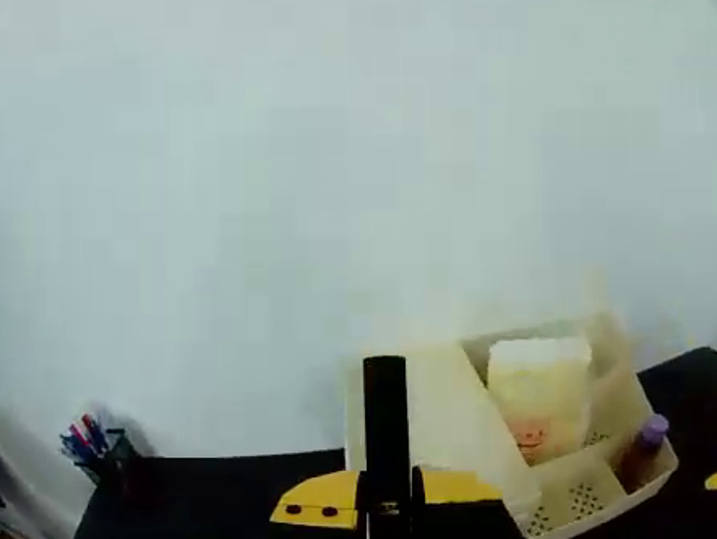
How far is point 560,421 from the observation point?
11.45 inches

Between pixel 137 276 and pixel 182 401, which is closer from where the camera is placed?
pixel 137 276

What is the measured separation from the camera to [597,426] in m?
0.32

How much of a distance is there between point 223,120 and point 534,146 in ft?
0.99

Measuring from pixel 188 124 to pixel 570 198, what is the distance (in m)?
0.40

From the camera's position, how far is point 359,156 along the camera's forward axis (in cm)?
30.3

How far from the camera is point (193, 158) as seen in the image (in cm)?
29.4

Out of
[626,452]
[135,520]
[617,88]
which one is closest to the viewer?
[626,452]

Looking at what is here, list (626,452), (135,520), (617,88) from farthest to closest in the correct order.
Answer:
(135,520) > (617,88) > (626,452)

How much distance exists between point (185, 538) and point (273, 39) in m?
0.55

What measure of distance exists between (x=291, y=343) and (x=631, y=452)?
15.76 inches

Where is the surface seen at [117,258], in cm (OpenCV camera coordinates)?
(-27.2, -2.1, 31.9)

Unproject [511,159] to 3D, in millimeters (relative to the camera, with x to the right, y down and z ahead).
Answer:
(149, -113, 306)

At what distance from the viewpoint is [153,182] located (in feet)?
0.97

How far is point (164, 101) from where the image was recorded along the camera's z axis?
0.27m

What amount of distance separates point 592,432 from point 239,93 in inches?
21.58

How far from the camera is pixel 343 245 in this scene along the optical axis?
0.33 meters

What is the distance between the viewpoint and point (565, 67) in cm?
27.0

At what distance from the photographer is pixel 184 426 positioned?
40.0cm

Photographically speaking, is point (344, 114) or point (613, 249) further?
point (613, 249)

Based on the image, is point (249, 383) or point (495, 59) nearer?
point (495, 59)

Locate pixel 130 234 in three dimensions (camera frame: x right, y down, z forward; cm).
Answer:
(-24.6, -4.6, 31.2)

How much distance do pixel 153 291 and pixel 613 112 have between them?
0.56m
